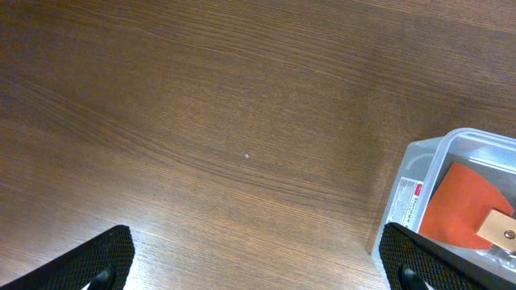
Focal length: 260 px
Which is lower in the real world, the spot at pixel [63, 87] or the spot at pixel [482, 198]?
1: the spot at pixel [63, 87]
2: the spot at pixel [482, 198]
1: the spot at pixel [63, 87]
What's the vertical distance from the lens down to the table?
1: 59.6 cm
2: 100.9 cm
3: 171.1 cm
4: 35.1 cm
4: 35.1 cm
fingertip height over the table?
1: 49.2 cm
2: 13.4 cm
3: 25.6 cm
3: 25.6 cm
